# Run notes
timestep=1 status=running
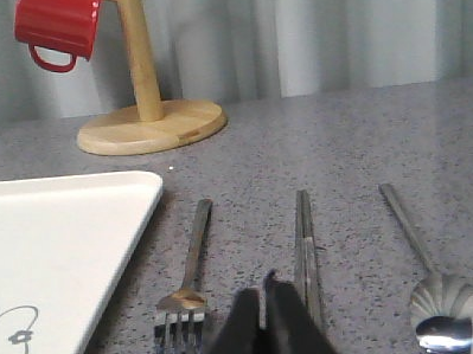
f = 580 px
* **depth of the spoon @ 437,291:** 28.5 cm
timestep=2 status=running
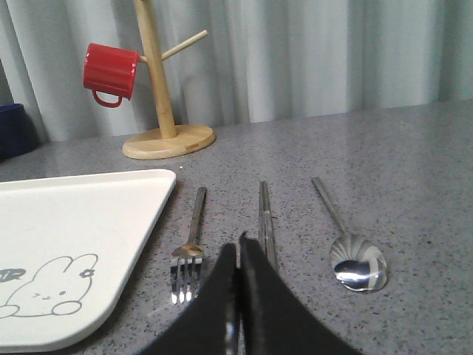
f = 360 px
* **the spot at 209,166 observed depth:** 48.0 cm
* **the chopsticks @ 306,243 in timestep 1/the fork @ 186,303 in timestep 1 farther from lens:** the chopsticks
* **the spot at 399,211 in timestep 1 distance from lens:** 36.5 cm
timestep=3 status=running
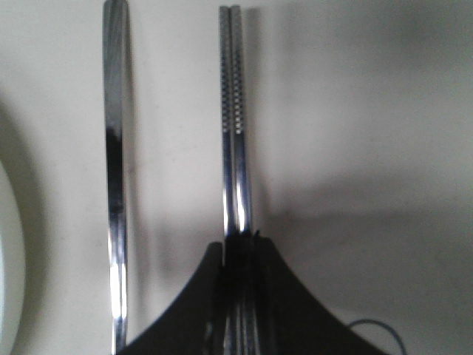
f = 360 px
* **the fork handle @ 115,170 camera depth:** 14.0 cm
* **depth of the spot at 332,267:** 12.8 cm
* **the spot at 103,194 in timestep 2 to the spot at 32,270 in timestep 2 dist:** 13.8 cm
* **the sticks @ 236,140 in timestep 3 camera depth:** 13.0 cm
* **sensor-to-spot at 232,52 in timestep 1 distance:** 66.3 cm
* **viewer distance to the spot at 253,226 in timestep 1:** 37.4 cm
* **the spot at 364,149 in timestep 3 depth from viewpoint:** 12.5 cm
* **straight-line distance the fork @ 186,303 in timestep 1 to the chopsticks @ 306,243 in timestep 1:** 9.5 cm
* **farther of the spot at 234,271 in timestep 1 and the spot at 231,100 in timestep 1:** the spot at 231,100 in timestep 1
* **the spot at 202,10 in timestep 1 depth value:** 63.6 cm
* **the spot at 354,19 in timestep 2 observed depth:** 59.9 cm
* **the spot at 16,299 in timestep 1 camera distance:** 32.8 cm
